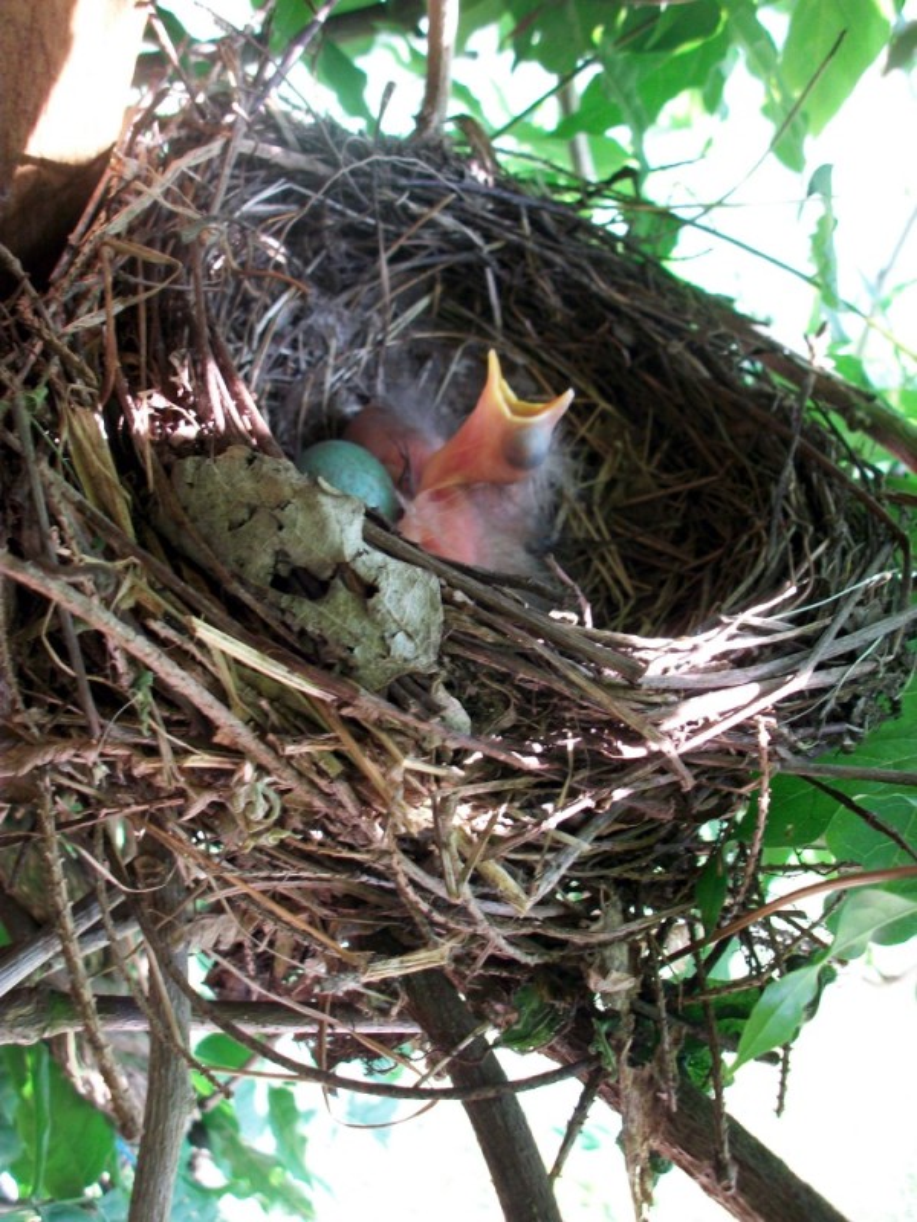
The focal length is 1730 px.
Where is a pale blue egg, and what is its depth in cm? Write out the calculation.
Location: (352, 474)
Endpoints: (309, 446), (398, 504)
Apparent size = sqrt((398 - 309)**2 + (504 - 446)**2) = 106 px
Physical size ~ 2.8 cm
Depth = focal length * physical size / apparent size = 1730 * 2.8 / 106 = 45.7 cm
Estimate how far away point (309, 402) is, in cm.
48.5
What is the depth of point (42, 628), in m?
0.330
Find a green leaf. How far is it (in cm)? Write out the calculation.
Location: (58, 1134)
Endpoints: (38, 1045), (72, 1196)
Apparent size = sqrt((72 - 38)**2 + (1196 - 1045)**2) = 155 px
Physical size ~ 3.8 cm
Depth = focal length * physical size / apparent size = 1730 * 3.8 / 155 = 42.4 cm
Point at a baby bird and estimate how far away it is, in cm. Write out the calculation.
Location: (469, 475)
Endpoints: (350, 423), (543, 509)
Apparent size = sqrt((543 - 350)**2 + (509 - 423)**2) = 211 px
Physical size ~ 6.0 cm
Depth = focal length * physical size / apparent size = 1730 * 6.0 / 211 = 49.2 cm
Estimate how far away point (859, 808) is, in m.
0.369
